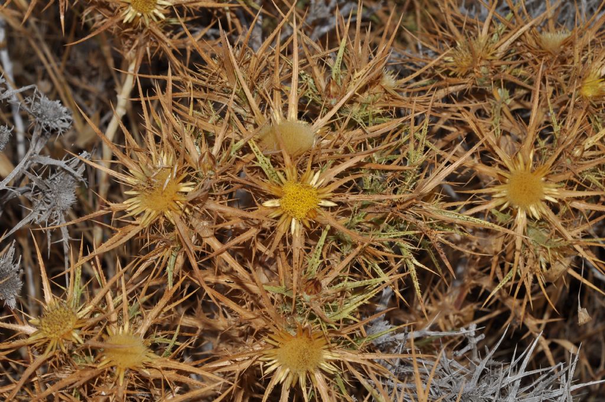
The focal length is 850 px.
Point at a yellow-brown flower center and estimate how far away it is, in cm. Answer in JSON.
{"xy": [301, 353], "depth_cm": 30.8}
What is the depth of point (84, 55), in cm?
49.1
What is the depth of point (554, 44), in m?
0.362
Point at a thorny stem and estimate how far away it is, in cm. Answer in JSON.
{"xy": [112, 134], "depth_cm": 39.2}
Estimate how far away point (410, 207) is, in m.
0.322
